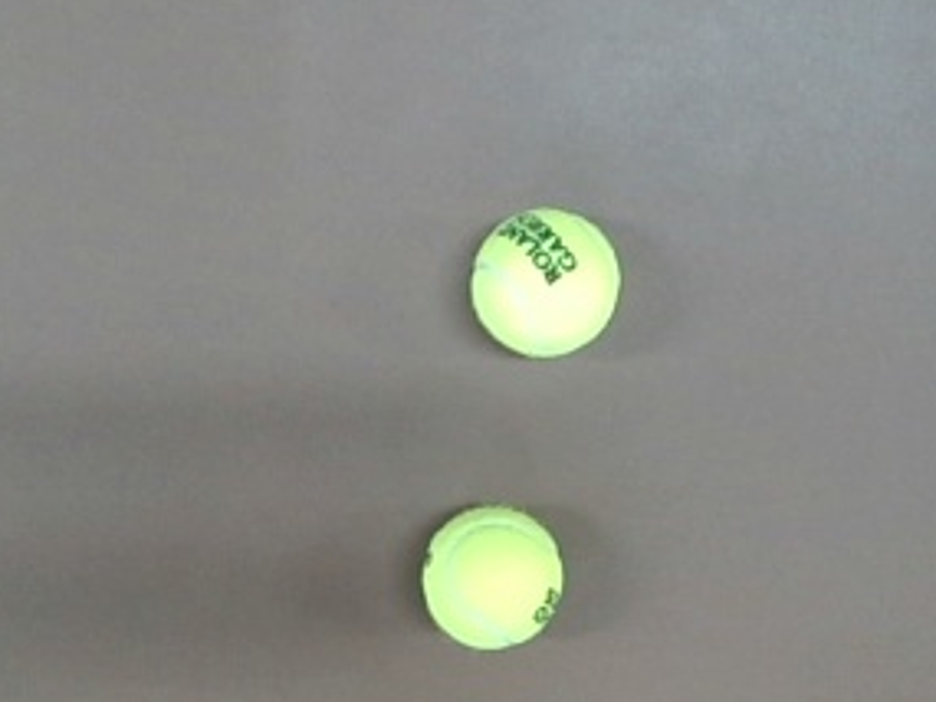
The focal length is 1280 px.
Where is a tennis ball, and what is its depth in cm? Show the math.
Location: (543, 283)
Endpoints: (493, 335), (597, 231)
Apparent span = sqrt((597 - 493)^2 + (335 - 231)^2) = 147 px
Actual span: about 6.6 cm
Distance = focal length * actual span / apparent span = 1280 * 6.6 / 147 = 57.5 cm
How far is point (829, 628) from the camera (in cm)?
64.7
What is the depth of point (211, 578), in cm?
65.2
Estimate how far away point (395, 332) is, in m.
0.625
